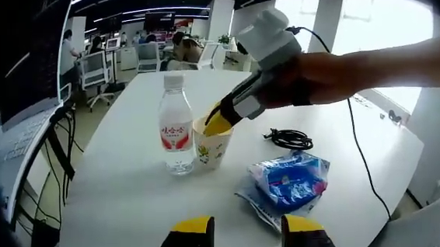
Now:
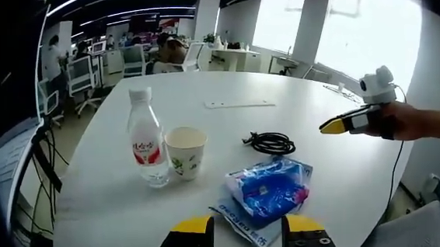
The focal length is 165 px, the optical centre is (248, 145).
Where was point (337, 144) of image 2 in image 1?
[351, 144]
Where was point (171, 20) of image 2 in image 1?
[185, 20]
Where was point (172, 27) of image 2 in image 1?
[186, 27]
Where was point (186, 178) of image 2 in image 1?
[209, 167]
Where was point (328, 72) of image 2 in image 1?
hidden
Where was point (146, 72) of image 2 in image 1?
[160, 70]
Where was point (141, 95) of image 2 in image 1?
[176, 79]
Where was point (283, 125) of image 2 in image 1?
[300, 124]
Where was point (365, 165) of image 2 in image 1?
[377, 166]
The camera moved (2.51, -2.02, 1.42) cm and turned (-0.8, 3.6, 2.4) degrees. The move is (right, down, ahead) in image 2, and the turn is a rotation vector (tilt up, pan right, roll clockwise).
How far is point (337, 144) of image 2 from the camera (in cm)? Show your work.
Same point in image 1: (351, 144)
Lens distortion: too large to triangulate
Depth ≈ 50.6 cm
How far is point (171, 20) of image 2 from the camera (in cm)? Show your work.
Same point in image 1: (185, 20)
Lens distortion: too large to triangulate
Depth ≈ 422.5 cm
